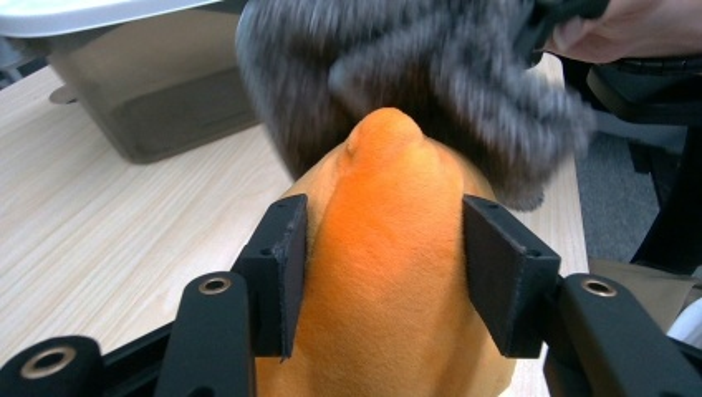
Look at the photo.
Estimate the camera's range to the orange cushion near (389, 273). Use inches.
3.3 in.

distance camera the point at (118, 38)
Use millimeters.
231 mm.

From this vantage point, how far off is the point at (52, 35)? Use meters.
0.210 m.

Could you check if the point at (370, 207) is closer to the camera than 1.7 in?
No.

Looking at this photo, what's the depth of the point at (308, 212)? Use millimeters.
98 mm.

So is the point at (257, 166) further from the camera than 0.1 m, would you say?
Yes.

